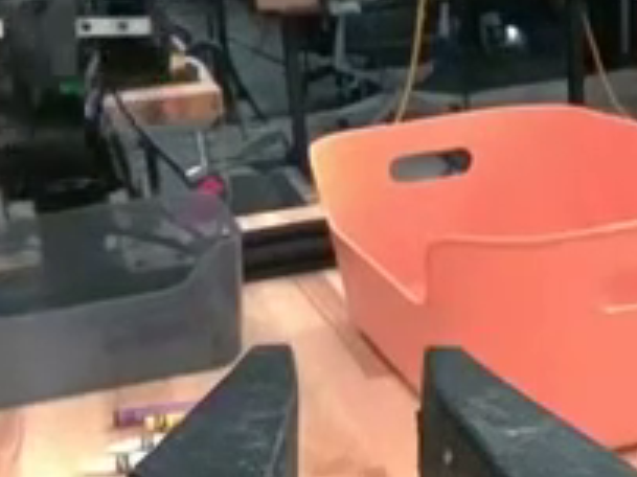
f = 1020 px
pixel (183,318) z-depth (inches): 24
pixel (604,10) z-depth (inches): 191
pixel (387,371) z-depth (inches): 24
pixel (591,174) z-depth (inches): 26
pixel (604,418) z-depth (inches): 18
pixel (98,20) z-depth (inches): 22
